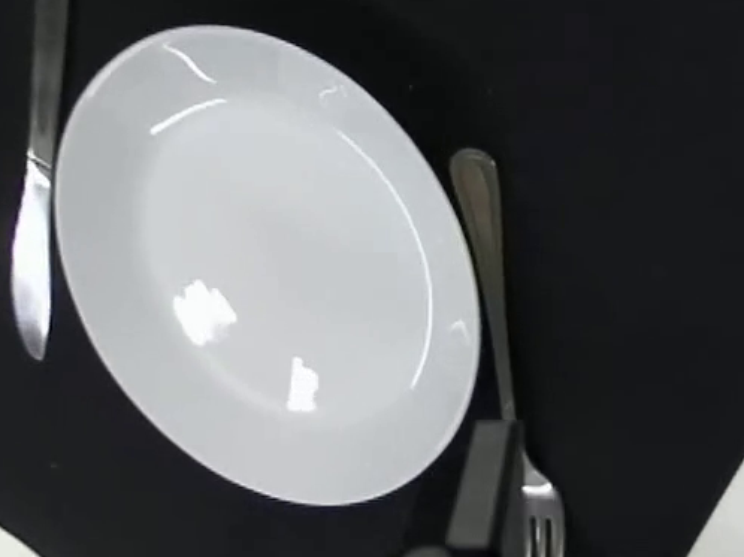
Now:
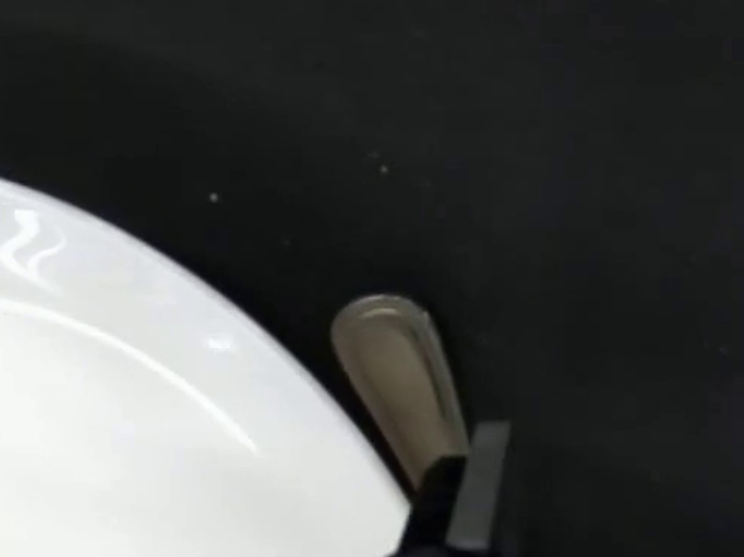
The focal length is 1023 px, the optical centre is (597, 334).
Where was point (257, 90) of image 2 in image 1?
[440, 45]
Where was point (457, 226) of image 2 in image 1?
[515, 127]
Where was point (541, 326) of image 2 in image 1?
[544, 181]
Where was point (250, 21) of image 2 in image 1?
[443, 14]
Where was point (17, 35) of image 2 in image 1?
out of view
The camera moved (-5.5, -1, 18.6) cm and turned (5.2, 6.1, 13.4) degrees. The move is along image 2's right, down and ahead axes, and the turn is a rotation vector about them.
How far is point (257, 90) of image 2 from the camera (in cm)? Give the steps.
Match in image 1: (440, 45)
Lens distortion: small
Without the rotation = (440, 45) rotated by (-5.2, -6.1, -13.4) degrees = (278, 193)
Shift in y = 193 − 90 = 103 px
Pixels from centre = 193 − 334 = -141 px
Depth = (focal length × move down − pixels from centre × move ahead) / shift = (1023 × (-1) − (-141) × 18.6) / 103 = (-1023 − (-2622.6)) / 103 = 1599.6 / 103 = 15.5 cm
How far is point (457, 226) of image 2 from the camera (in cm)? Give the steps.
Match in image 1: (515, 127)
Lens distortion: small
Without the rotation = (515, 127) rotated by (-5.2, -6.1, -13.4) degrees = (371, 256)
Shift in x = 371 − 457 = -86 px
Pixels from centre = 371 − 597 = -226 px
Depth = (focal length × move right − pixels from centre × move ahead) / shift = (1023 × (-5.5) − (-226) × 18.6) / (-86) = (-5626.5 − (-4203.6)) / (-86) = -1422.9 / (-86) = 16.5 cm
